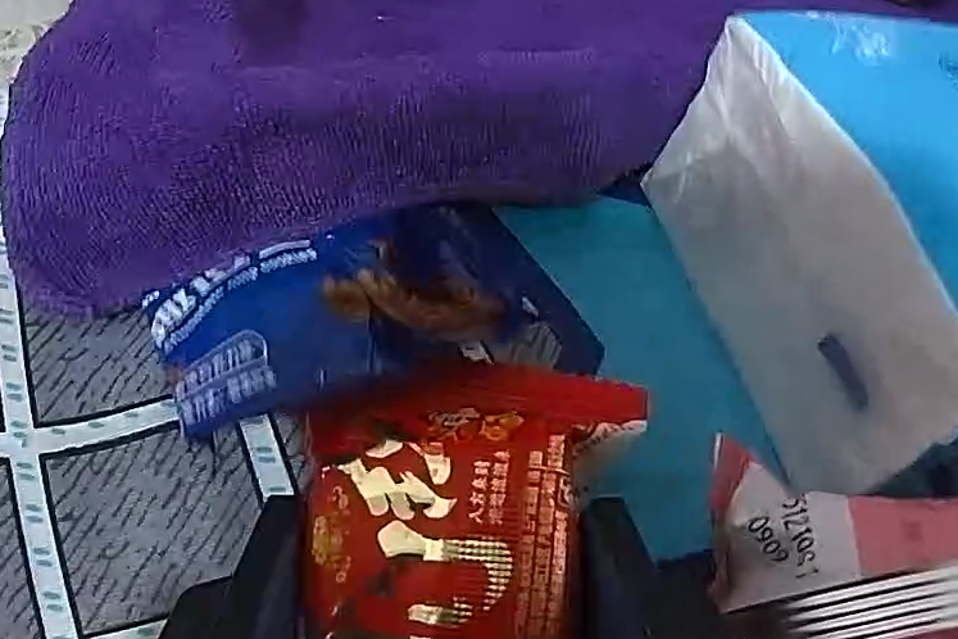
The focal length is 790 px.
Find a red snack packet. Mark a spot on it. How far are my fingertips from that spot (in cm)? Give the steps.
Where the fingertips would meet: pixel (440, 524), depth ≈ 13.1 cm
Red snack packet: pixel (440, 563), depth ≈ 10.0 cm
Forward = object depth − fingertip depth = 10.0 − 13.1 = -3.1 cm
Right of the fingertips ≈ 0.0 cm
Down from the fingertips ≈ -0.3 cm
Total distance = √(forward² + right² + down²) = √((-3.1)² + 0.0² + (-0.3)²) = 3.1 cm
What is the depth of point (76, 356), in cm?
13.5
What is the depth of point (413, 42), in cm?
19.5
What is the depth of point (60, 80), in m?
0.132
